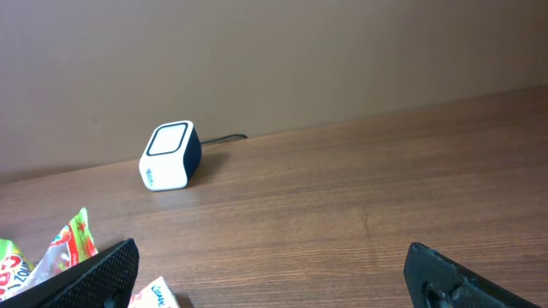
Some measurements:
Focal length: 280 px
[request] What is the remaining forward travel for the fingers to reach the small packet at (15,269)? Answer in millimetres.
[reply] 165 millimeters
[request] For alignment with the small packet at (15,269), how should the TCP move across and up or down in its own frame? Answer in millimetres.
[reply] left: 303 millimeters and down: 189 millimeters
